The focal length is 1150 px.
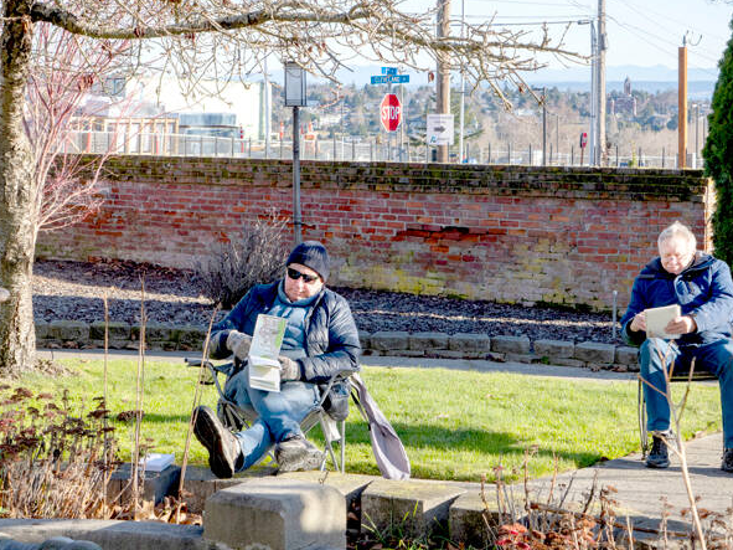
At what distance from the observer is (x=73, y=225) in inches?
634

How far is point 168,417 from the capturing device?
7105mm

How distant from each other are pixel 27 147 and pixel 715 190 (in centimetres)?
707

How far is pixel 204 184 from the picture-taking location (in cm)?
1512

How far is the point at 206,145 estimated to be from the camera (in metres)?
49.2

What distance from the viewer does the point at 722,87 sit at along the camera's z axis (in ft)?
37.4

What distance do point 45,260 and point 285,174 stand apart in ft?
13.7

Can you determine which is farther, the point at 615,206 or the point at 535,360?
the point at 615,206

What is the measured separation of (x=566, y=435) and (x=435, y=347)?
160 inches

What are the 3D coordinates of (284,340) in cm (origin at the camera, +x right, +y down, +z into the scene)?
(-42, 34, 585)

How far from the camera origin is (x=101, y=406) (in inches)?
218

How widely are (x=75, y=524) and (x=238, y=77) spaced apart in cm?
396

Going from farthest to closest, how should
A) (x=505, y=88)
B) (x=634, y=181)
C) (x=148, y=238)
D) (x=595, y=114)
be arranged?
(x=595, y=114) → (x=148, y=238) → (x=634, y=181) → (x=505, y=88)

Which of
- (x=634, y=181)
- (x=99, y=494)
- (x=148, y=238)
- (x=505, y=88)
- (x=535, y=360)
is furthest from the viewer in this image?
(x=148, y=238)

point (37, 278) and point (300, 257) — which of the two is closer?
point (300, 257)

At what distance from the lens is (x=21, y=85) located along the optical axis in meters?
7.81

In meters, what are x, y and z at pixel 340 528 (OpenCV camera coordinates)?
(-0.09, 0.91, 4.14)

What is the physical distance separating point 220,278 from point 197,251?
2880mm

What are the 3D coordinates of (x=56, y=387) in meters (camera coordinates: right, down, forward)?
(-2.18, 0.80, 8.03)

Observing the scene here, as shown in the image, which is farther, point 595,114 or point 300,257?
point 595,114

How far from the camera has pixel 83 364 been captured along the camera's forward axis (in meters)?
9.14

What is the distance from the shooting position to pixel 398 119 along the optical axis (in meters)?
30.0

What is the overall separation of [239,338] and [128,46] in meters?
5.22
